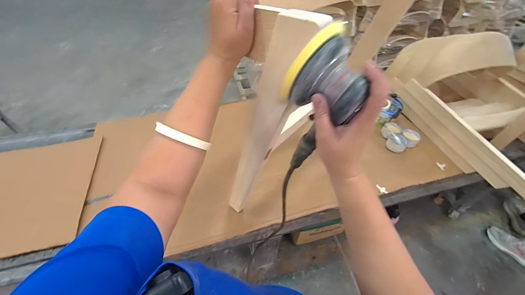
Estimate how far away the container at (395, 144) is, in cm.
106.7
